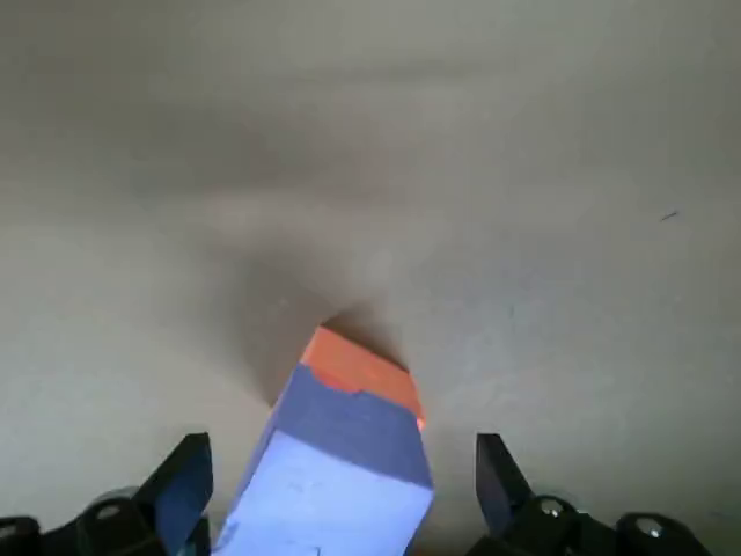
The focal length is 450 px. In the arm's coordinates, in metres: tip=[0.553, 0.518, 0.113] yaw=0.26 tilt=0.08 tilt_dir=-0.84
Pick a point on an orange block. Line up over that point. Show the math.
Orange block: pixel (359, 364)
Where the gripper would land: (347, 437)
Offset right in the image: about 0.005 m
Offset up in the image: about -0.002 m
Image right, in the arm's axes = (cos(yaw), sin(yaw)) = (cos(0.26), sin(0.26)) = (0.966, 0.257)
Image up, in the arm's axes = (-sin(yaw), cos(yaw)) = (-0.257, 0.966)
Move = offset right * image right + offset up * image up = 0.005 * (0.966, 0.257) + (-0.002) * (-0.257, 0.966) = (0.005, -0.001) m
Target = tip + move = (0.553, 0.518) + (0.005, -0.001) = (0.558, 0.517) m
Length of the move = sqrt(0.005^2 + (-0.001)^2) = 0.005 m
Lined up before moving (within 0.02 m)? 0.005 < 0.02, so yes
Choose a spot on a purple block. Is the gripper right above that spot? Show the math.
Purple block: pixel (337, 463)
Where the gripper would land: (347, 437)
Offset right in the image: about -0.003 m
Offset up in the image: about 0.002 m
Image right, in the arm's axes = (cos(yaw), sin(yaw)) = (cos(0.26), sin(0.26)) = (0.966, 0.257)
Image up, in the arm's axes = (-sin(yaw), cos(yaw)) = (-0.257, 0.966)
Move = offset right * image right + offset up * image up = -0.003 * (0.966, 0.257) + 0.002 * (-0.257, 0.966) = (-0.003, 0.001) m
Target = tip + move = (0.553, 0.518) + (-0.003, 0.001) = (0.550, 0.519) m
Length of the move = sqrt((-0.003)^2 + 0.001^2) = 0.003 m
Lined up (within 0.02 m)? 0.003 < 0.02, so yes
